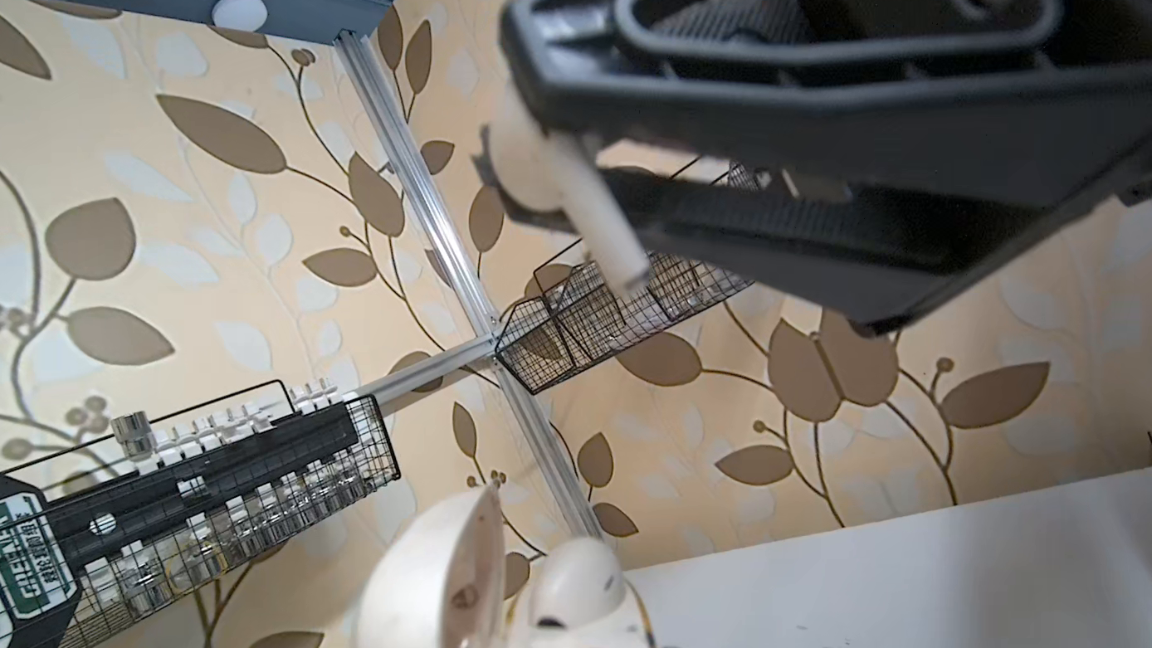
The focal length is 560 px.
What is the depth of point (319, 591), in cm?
63.3
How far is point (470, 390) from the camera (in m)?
0.905
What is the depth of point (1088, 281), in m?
0.550
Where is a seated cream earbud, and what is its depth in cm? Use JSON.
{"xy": [579, 588], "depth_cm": 8.0}
